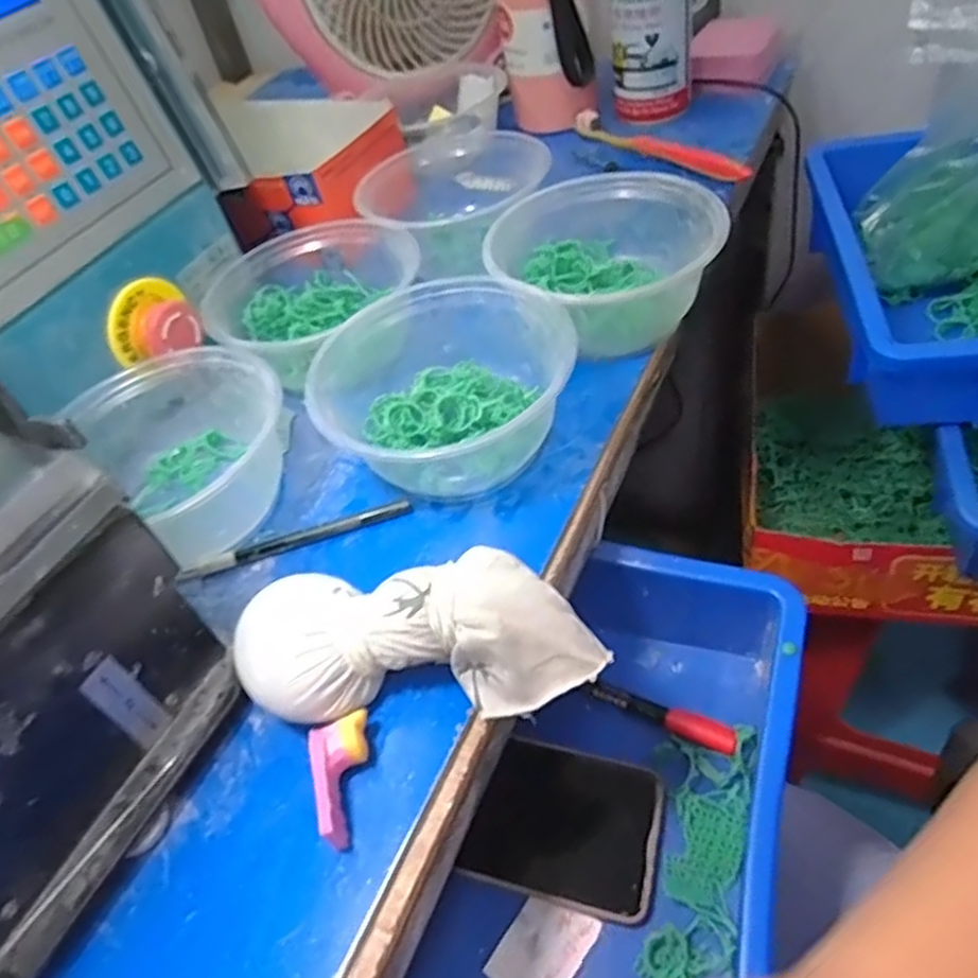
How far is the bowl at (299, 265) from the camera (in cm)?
46.5
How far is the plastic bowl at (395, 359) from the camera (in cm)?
39.4
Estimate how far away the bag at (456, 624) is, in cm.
30.7
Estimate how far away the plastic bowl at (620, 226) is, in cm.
44.9
